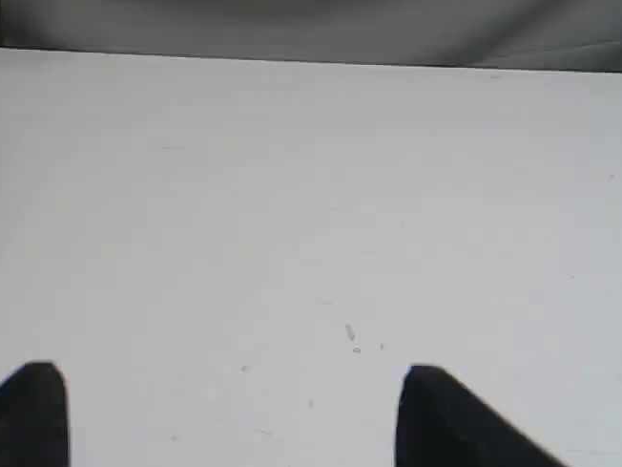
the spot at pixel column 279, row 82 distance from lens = 23.8 inches
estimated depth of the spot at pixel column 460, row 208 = 18.6 inches
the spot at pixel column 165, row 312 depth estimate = 15.0 inches
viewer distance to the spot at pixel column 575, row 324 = 15.5 inches
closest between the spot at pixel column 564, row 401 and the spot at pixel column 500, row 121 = the spot at pixel column 564, row 401
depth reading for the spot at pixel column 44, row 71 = 23.9 inches
